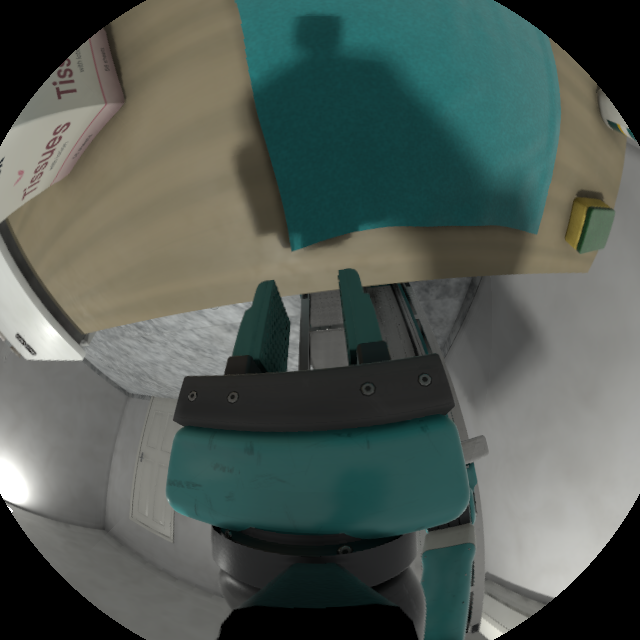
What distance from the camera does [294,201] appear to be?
14.0 centimetres

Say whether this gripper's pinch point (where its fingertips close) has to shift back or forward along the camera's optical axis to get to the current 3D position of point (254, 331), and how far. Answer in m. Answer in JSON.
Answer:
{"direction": "back", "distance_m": 0.038}

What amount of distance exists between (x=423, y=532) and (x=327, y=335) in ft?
2.58

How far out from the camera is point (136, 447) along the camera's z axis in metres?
2.03

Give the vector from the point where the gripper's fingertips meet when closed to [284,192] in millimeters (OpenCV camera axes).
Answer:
(-20, -76, 3)

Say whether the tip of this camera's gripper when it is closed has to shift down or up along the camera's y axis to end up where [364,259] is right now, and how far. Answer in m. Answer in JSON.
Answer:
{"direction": "up", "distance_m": 0.040}

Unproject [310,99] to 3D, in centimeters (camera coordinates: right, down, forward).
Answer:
(-0.6, -13.5, 8.6)

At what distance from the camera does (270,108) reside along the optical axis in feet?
0.29

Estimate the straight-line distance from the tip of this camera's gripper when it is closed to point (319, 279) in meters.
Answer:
0.07

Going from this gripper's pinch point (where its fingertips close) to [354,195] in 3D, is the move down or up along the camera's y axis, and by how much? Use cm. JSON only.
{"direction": "up", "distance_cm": 7.7}

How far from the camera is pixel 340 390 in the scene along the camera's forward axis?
0.06 metres

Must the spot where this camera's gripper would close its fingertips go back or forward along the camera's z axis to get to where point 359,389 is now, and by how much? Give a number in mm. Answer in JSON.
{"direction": "back", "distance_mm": 69}

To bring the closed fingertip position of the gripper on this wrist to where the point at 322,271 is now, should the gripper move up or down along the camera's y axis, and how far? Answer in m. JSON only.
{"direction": "up", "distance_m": 0.031}

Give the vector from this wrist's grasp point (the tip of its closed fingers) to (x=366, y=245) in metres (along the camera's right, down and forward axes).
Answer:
(0.044, -0.050, 0.043)

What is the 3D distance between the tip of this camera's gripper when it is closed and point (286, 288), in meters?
0.08

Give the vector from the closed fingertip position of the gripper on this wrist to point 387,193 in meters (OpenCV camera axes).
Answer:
(0.054, -0.079, 0.006)

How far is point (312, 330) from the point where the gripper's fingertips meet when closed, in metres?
0.75

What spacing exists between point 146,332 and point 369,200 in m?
2.02

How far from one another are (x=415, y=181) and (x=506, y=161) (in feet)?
0.30

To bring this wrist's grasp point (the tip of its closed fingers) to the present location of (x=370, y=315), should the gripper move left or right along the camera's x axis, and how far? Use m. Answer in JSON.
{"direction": "right", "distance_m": 0.026}
